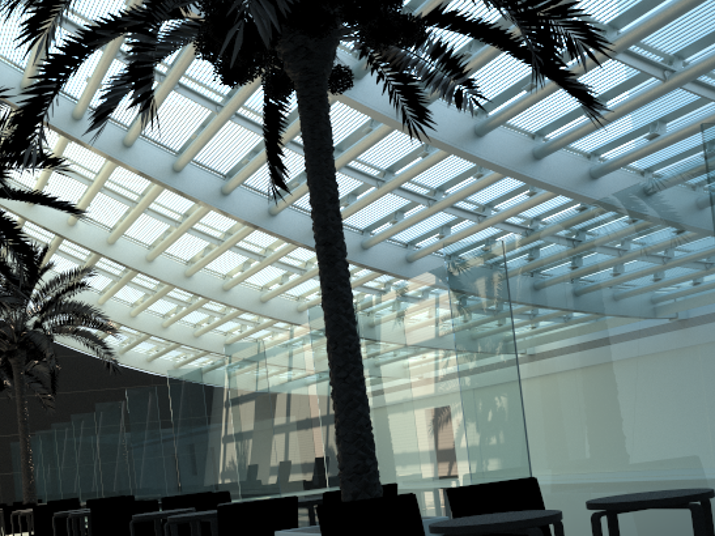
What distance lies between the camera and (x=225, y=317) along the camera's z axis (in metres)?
29.9

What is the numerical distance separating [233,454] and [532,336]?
25.2ft

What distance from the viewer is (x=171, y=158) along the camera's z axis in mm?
20664

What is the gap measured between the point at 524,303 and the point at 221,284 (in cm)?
1905

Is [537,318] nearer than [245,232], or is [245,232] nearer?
[537,318]

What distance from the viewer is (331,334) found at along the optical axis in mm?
8616

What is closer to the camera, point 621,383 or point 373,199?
point 621,383

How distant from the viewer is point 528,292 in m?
8.41

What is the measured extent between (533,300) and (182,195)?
43.6 ft

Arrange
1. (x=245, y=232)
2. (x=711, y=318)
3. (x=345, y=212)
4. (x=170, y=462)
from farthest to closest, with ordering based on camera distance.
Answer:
(x=245, y=232)
(x=345, y=212)
(x=170, y=462)
(x=711, y=318)

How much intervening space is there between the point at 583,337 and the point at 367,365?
3.60 metres

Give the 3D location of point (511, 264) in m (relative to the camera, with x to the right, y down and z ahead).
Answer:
(1.15, -0.02, 8.60)

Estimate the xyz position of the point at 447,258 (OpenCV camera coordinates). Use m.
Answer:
(0.66, -0.06, 8.50)

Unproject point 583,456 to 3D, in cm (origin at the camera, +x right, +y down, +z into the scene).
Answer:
(157, 131, 782)

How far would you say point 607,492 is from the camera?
7.57 metres

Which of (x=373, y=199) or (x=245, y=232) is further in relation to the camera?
(x=245, y=232)

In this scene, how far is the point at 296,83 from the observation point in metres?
9.00

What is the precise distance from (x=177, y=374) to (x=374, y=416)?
593 cm

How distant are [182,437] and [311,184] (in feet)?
26.6

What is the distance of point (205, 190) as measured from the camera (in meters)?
20.8

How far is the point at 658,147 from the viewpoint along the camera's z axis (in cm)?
1535

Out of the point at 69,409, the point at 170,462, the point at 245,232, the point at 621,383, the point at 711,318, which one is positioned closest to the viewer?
the point at 711,318

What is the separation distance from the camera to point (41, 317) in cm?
2651
